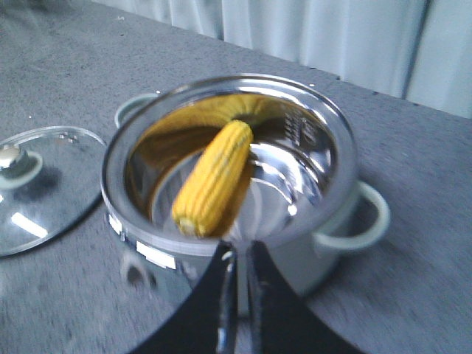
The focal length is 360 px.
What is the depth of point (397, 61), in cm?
53.4
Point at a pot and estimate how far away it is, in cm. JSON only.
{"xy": [296, 203], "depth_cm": 40.8}
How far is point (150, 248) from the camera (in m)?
0.280
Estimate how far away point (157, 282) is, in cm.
30.7
